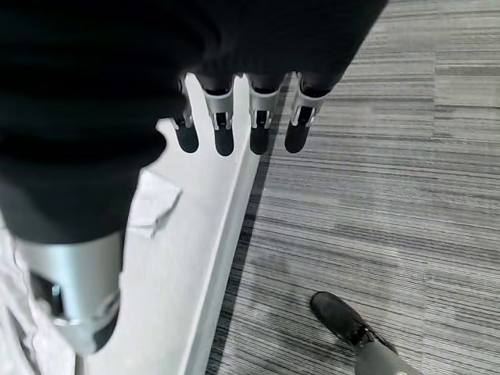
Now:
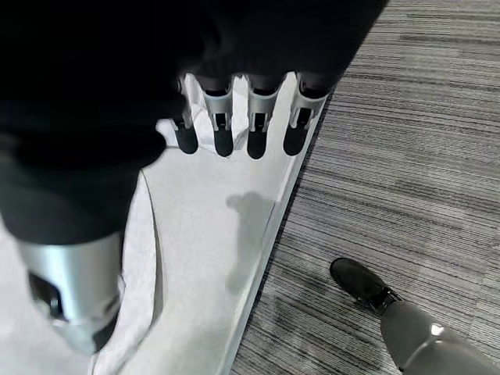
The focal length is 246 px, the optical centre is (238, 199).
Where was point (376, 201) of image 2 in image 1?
[321, 245]
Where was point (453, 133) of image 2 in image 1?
[376, 178]
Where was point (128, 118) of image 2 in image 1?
on the gripper
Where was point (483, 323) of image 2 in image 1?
[432, 359]
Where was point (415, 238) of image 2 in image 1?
[358, 279]
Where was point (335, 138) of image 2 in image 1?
[279, 188]
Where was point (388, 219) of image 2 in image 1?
[333, 261]
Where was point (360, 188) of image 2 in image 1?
[305, 234]
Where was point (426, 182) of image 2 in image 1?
[360, 224]
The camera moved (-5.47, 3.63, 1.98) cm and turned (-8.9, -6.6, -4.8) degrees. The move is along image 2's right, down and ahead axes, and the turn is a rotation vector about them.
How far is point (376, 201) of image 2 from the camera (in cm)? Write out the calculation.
Same point in image 1: (321, 245)
Lens distortion: small
Without the rotation = (321, 245) rotated by (8.9, 6.6, 4.8) degrees = (349, 216)
Disparity in x = 349 − 376 = -27 px
Pixels from centre = 349 − 238 = 111 px
Depth = (focal length × move right − pixels from centre × move ahead) / disparity = (246 × (-5.47) − 111 × 1.98) / (-27) = (-1345.62 − 219.78) / (-27) = -1565.4 / (-27) = 58.0 cm
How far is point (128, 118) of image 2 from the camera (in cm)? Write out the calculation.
Same point in image 1: it moves with the camera, so can't triangulate
Estimated depth ≈ 5.6 cm
